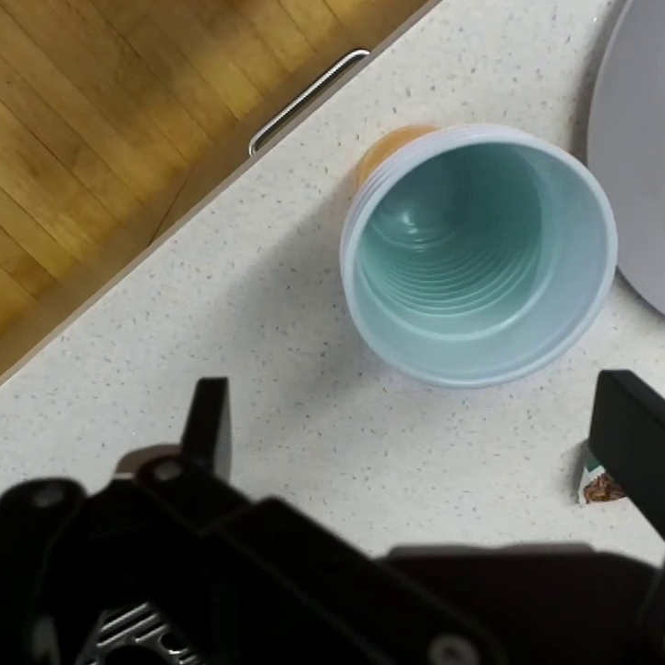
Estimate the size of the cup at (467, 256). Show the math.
Real span ≈ 9.0 cm
Edge pixels: (340, 256), (616, 256)
Apparent span = 616 - 340 = 276 px
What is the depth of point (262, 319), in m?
0.39
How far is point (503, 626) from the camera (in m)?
0.08
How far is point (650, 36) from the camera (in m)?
0.32
